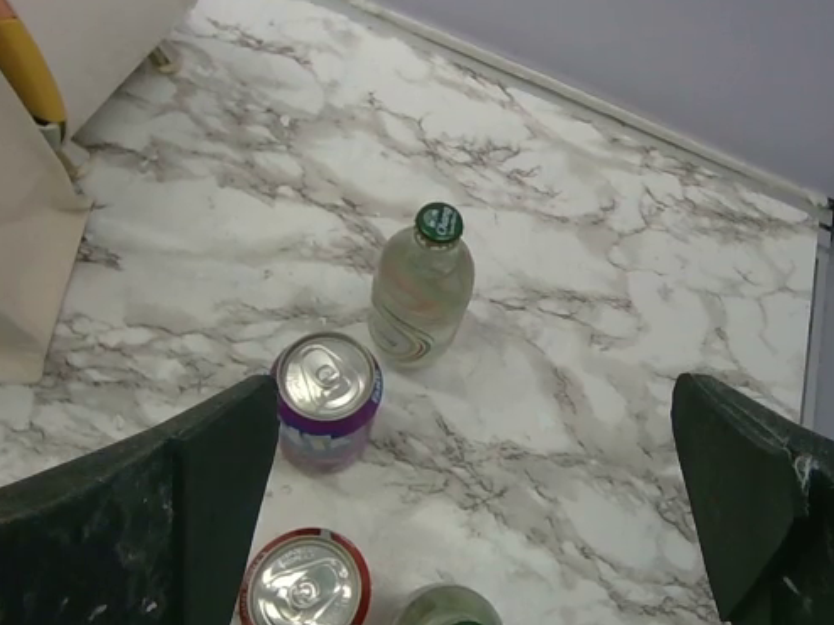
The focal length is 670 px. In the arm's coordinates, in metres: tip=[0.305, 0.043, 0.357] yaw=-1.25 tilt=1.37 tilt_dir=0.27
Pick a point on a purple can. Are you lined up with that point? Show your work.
Purple can: at (328, 377)
Spot straight below the gripper: (375, 565)
Gap right in the picture: about -0.040 m
Gap up in the picture: about 0.087 m
Picture right, in the arm's axes = (cos(yaw), sin(yaw)) = (cos(-1.25), sin(-1.25)) = (0.315, -0.949)
Picture up, in the arm's axes = (-sin(yaw), cos(yaw)) = (0.949, 0.315)
Move = gap right * picture right + gap up * picture up = -0.040 * (0.315, -0.949) + 0.087 * (0.949, 0.315) = (0.070, 0.065) m
Target = tip + move = (0.305, 0.043) + (0.070, 0.065) = (0.375, 0.108) m
Distance to move = sqrt(0.070^2 + 0.065^2) = 0.096 m
Lined up (within 0.02 m)? 0.096 >= 0.02, so no
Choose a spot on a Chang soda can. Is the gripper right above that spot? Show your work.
Chang soda can: at (306, 592)
Spot straight below the gripper: (375, 565)
Gap right in the picture: about -0.039 m
Gap up in the picture: about -0.026 m
Picture right, in the arm's axes = (cos(yaw), sin(yaw)) = (cos(-1.25), sin(-1.25)) = (0.315, -0.949)
Picture up, in the arm's axes = (-sin(yaw), cos(yaw)) = (0.949, 0.315)
Move = gap right * picture right + gap up * picture up = -0.039 * (0.315, -0.949) + (-0.026) * (0.949, 0.315) = (-0.037, 0.029) m
Target = tip + move = (0.305, 0.043) + (-0.037, 0.029) = (0.268, 0.072) m
Distance to move = sqrt((-0.037)^2 + 0.029^2) = 0.047 m
Lined up (within 0.02 m)? 0.047 >= 0.02, so no
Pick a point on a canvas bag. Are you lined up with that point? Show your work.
Canvas bag: at (24, 215)
Spot straight below the gripper: (375, 565)
Gap right in the picture: about -0.245 m
Gap up in the picture: about 0.199 m
Picture right, in the arm's axes = (cos(yaw), sin(yaw)) = (cos(-1.25), sin(-1.25)) = (0.315, -0.949)
Picture up, in the arm's axes = (-sin(yaw), cos(yaw)) = (0.949, 0.315)
Move = gap right * picture right + gap up * picture up = -0.245 * (0.315, -0.949) + 0.199 * (0.949, 0.315) = (0.112, 0.295) m
Target = tip + move = (0.305, 0.043) + (0.112, 0.295) = (0.417, 0.338) m
Distance to move = sqrt(0.112^2 + 0.295^2) = 0.316 m
Lined up (within 0.02 m)? 0.316 >= 0.02, so no
